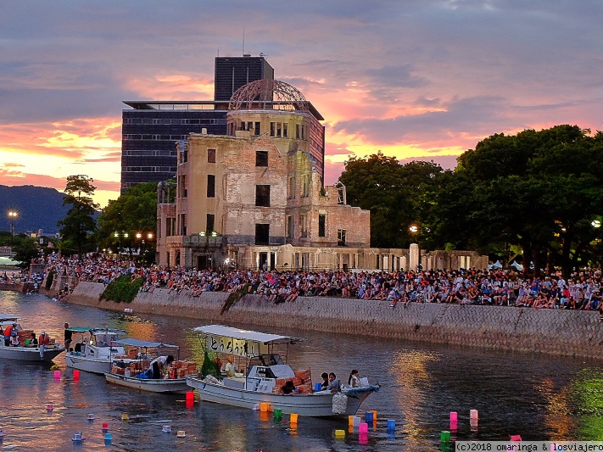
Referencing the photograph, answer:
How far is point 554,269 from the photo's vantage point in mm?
73145

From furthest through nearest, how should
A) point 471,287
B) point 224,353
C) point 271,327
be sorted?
point 271,327, point 471,287, point 224,353

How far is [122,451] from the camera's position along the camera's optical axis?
29303 millimetres

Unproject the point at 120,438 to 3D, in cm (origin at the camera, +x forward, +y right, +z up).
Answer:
(3110, -586, -690)

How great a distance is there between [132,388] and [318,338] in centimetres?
2020

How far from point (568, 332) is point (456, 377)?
8865mm

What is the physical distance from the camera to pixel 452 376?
4439cm

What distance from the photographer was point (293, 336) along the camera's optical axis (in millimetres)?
61217

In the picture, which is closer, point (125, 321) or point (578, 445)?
point (578, 445)

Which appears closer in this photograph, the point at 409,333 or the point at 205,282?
the point at 409,333

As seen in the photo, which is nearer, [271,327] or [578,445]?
[578,445]

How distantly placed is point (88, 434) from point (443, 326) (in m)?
28.9

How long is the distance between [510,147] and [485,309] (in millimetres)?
26259

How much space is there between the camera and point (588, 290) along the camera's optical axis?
49.5m

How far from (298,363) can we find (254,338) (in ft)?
33.9

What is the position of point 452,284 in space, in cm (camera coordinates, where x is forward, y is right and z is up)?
(5747, 902, -350)

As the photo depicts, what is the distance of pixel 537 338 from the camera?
51.0 meters

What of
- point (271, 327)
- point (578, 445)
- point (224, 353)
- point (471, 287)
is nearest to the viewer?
point (578, 445)

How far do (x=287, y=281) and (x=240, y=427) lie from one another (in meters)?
37.2

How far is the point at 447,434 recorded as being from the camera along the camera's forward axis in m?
30.8

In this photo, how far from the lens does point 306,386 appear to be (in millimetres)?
35473

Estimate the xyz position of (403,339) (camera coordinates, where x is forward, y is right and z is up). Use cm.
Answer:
(5816, 615, -687)

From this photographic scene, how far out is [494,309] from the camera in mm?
53367
